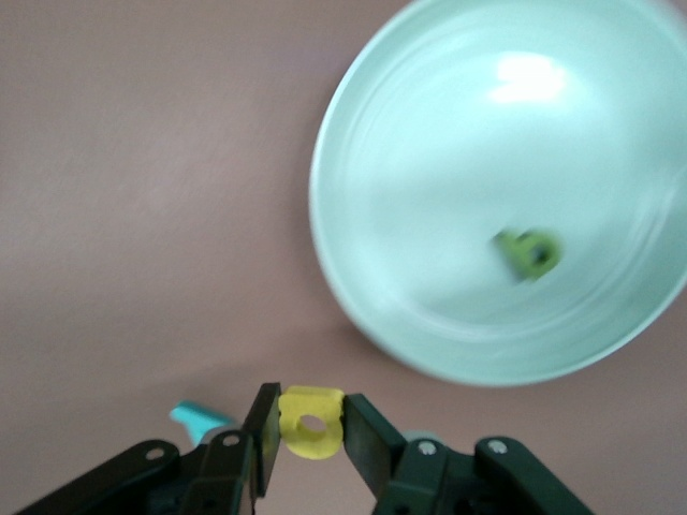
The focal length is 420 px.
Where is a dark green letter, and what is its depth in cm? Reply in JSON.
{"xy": [528, 254], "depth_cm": 22.2}
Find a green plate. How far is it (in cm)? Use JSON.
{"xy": [429, 161], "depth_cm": 21.6}
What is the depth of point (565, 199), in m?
0.22
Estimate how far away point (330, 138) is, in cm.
19.5
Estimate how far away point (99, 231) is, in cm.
22.9
